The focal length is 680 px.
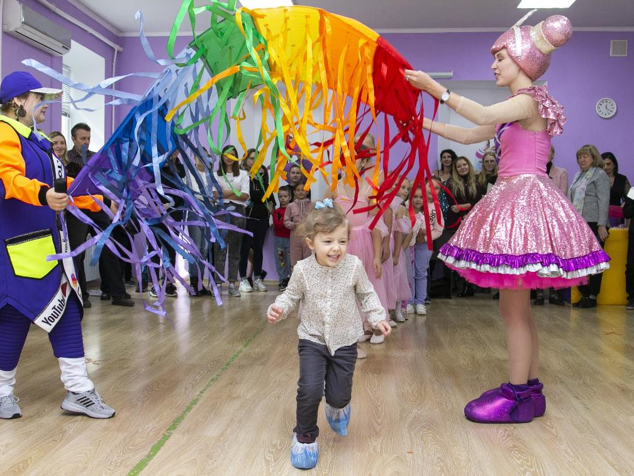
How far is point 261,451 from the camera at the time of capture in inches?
88.5

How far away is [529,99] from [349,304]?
1.00 metres

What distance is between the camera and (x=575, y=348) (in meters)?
4.14

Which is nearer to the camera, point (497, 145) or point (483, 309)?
point (497, 145)

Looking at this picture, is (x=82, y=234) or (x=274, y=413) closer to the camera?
(x=274, y=413)

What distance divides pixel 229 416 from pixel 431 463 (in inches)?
33.1

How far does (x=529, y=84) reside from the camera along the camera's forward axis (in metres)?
2.59

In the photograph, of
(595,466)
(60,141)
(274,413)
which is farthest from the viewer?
(60,141)

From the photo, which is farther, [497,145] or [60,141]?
[60,141]

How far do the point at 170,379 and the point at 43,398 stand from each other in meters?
0.58

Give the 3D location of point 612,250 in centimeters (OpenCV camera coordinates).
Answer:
(279, 12, 648)

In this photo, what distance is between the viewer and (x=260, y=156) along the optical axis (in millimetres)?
2496

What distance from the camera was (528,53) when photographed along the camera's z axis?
2528 millimetres

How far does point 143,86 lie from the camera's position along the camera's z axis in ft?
27.3

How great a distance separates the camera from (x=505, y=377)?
3.33 metres

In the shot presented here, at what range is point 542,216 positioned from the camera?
8.08 ft

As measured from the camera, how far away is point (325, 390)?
235 centimetres

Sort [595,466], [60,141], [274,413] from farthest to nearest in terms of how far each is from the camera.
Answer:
[60,141]
[274,413]
[595,466]

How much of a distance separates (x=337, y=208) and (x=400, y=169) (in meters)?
0.45

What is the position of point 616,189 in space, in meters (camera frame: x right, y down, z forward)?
(3.05, -0.49, 7.03)

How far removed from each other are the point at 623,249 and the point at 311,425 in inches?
205

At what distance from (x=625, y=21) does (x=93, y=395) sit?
24.3 feet

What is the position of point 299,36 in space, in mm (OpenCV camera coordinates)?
(-65, -723, 2435)
